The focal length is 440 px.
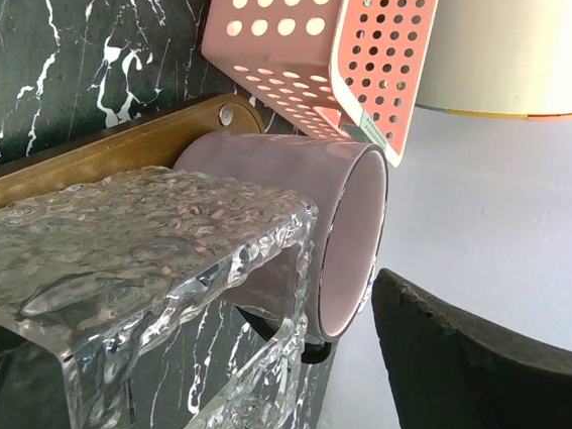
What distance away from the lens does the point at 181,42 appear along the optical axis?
0.759 ft

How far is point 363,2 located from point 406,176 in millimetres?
386

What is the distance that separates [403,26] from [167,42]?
251 mm

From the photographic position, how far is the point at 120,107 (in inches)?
7.98

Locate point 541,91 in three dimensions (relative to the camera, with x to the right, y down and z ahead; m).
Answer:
(0.257, -0.124, 0.455)

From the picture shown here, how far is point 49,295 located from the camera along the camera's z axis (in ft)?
0.286

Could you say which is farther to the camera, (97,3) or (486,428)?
(97,3)

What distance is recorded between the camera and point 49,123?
172mm

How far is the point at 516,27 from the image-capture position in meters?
0.438

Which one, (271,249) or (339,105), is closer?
(271,249)

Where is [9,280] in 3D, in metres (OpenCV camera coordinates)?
(-0.061, 0.014, 0.092)

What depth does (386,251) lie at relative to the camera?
29.10 inches

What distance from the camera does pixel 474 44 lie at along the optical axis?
462 mm

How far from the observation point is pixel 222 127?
0.233m

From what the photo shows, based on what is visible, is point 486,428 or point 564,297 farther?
point 564,297

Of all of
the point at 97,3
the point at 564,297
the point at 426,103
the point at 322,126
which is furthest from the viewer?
the point at 564,297

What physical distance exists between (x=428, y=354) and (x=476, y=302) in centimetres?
64.1

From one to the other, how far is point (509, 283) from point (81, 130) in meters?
0.656

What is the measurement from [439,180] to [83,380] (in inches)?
28.36

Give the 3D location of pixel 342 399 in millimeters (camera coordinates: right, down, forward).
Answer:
(94, 309, 726)

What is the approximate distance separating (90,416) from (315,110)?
23.7 cm

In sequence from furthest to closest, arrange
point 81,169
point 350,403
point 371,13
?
point 350,403
point 371,13
point 81,169

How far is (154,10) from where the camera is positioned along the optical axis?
210mm
